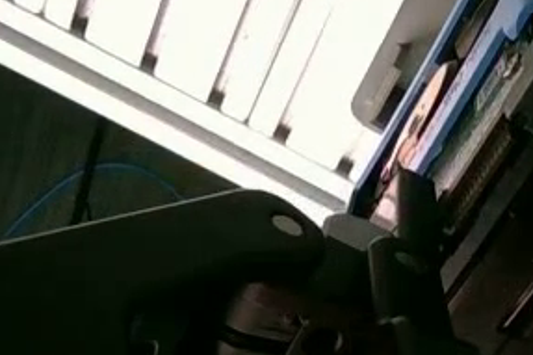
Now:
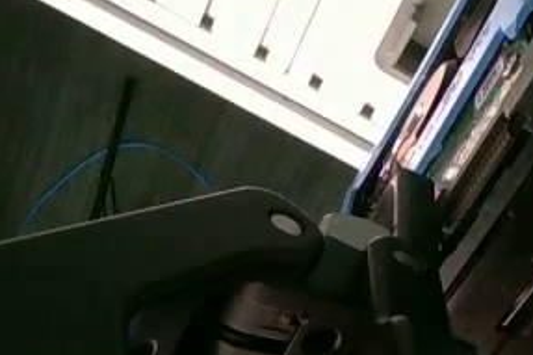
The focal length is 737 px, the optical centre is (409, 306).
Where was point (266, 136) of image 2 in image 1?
hidden
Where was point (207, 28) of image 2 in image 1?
[149, 70]
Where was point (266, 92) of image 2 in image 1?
[223, 144]
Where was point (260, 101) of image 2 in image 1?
[216, 155]
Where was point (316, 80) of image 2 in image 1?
[283, 130]
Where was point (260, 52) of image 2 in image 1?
[215, 98]
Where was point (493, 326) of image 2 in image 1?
moved
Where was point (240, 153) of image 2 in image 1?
hidden
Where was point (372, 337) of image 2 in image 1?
on the gripper
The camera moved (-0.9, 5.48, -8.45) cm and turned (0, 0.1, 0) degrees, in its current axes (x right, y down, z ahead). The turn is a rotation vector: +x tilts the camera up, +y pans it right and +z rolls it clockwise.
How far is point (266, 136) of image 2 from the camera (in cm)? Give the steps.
Same point in image 1: hidden, so can't triangulate
Depth by eye ~ 138.5 cm
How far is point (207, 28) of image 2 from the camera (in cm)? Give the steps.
Same point in image 1: (149, 70)
Lens distortion: small
Without the rotation = (149, 70) rotated by (0, -0.1, 0) degrees = (148, 70)
Shift in x = 148 - 207 = -59 px
Pixels from centre = 148 - 409 = -261 px
Depth = (focal length * move right - pixels from centre * move ahead) / shift = (737 * (-0.9) - (-261) * (-8.45)) / (-59) = (-663.3 - 2205.45) / (-59) = -2868.75 / (-59) = 48.6 cm
